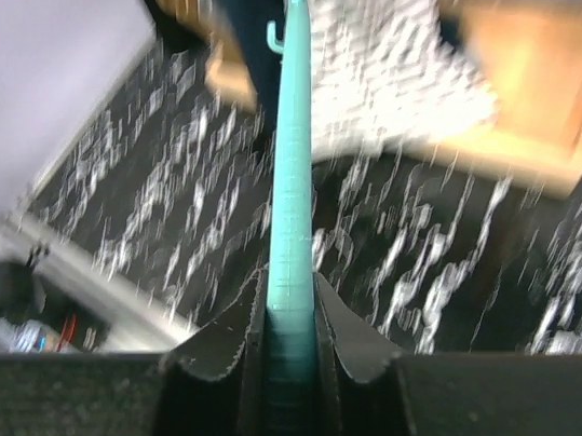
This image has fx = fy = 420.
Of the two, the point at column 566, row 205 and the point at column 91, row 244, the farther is the point at column 91, row 244.
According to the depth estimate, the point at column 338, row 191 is 61.5cm from the camera.
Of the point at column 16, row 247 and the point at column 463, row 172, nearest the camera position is the point at column 463, row 172.
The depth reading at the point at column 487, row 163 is 54.5cm.
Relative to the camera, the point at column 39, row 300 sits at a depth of 57.6cm.
